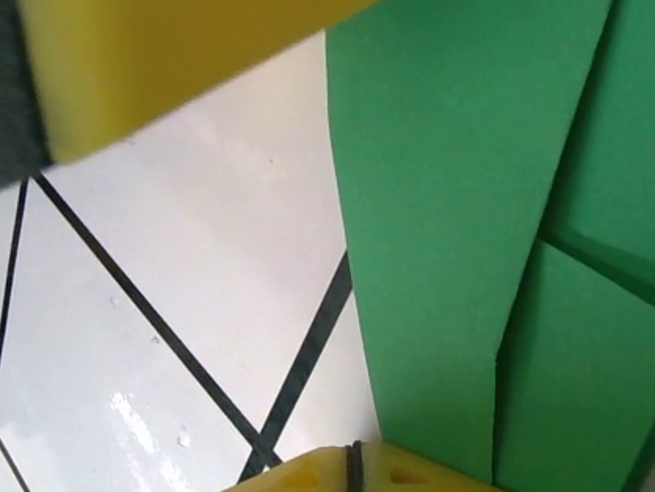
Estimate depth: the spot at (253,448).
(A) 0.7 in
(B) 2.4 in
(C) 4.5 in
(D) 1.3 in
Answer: C
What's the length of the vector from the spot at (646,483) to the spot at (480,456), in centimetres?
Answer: 1.9 cm.
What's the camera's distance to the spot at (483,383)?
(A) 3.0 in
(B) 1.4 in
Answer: A
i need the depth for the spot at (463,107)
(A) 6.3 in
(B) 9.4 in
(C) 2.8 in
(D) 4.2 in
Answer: C
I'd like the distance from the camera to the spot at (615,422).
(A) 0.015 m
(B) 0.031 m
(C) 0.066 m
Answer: C
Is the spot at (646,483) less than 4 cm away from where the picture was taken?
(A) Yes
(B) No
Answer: B
